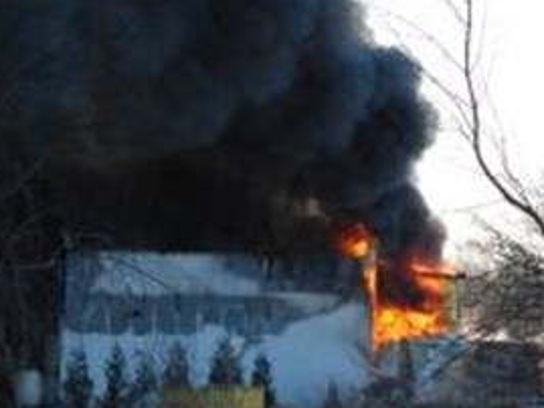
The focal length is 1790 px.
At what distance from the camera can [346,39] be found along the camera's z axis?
50.0 meters

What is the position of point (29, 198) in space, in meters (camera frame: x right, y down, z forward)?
(-6.31, -0.13, 46.37)

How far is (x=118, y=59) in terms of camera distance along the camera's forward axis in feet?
144

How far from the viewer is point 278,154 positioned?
48.7 metres

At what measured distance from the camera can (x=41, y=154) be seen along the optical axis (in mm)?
44993

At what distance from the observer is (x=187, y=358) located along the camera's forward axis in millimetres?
45536

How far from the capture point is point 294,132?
48586 mm

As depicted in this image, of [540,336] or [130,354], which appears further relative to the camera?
[130,354]

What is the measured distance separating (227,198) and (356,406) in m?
13.1

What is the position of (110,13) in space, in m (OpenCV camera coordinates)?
(-3.95, -4.66, 43.49)

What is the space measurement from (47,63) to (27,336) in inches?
301

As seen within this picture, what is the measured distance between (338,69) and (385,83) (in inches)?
81.4

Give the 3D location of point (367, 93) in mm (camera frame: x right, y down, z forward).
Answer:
(2646, -3070, 49920)

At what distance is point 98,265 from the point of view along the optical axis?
4575 cm

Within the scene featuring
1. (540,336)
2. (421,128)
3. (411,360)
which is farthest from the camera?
(421,128)

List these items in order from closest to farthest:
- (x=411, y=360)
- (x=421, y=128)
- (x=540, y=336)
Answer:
(x=540, y=336) → (x=411, y=360) → (x=421, y=128)

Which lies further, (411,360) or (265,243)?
(265,243)

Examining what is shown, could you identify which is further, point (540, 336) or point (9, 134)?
point (9, 134)

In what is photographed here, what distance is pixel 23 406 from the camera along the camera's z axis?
1740 inches

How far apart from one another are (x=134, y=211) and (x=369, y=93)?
7.45 metres

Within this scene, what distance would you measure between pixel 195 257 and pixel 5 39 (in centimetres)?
806

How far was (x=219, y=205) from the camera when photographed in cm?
4983

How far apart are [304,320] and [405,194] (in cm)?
602
